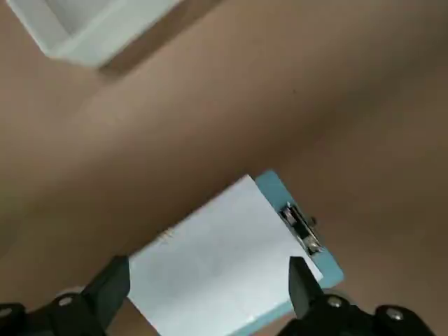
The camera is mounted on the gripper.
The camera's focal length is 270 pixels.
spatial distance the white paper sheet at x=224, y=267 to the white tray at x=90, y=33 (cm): 40
